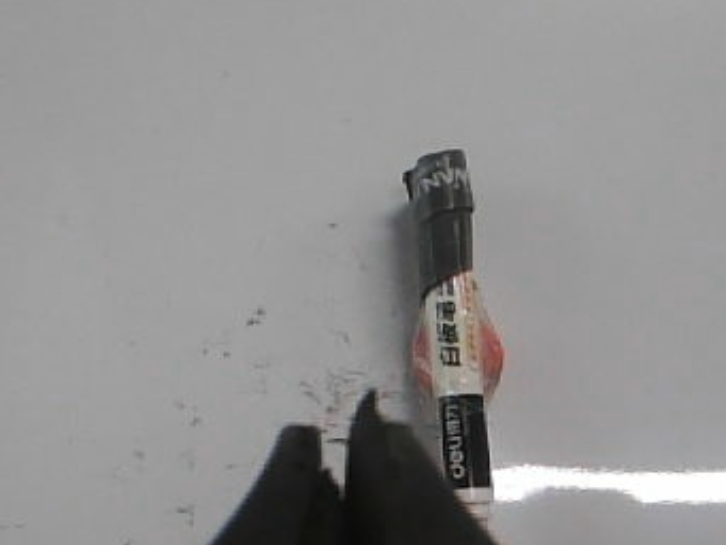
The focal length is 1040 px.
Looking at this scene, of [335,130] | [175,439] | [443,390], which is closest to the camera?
[443,390]

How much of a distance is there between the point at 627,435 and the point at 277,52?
180 mm

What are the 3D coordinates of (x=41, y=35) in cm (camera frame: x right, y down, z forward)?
(-11.8, -8.7, 38.2)

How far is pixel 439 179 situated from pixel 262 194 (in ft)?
0.22

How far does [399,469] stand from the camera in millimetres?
106

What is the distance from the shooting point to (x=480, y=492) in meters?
0.31

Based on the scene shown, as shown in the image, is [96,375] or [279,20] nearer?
[96,375]

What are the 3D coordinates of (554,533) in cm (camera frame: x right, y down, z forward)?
(6.0, 8.2, 33.2)

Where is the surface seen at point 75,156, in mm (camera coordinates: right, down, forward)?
(-102, -41, 370)

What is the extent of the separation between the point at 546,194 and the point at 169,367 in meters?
0.14

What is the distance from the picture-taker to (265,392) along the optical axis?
347 mm

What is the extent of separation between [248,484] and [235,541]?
0.25m

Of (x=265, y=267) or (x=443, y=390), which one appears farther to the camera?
(x=265, y=267)

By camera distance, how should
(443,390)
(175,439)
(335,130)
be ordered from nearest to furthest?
(443,390)
(175,439)
(335,130)

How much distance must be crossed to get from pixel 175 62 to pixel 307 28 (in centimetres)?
4.9

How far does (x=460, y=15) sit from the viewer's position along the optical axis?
14.88 inches

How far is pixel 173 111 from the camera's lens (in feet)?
1.22

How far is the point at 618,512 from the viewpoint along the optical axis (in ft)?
1.09

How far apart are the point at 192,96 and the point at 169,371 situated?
0.326 feet

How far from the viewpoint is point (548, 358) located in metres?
0.35

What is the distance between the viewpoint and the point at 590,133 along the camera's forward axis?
0.36 m

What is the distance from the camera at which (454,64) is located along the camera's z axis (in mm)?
374
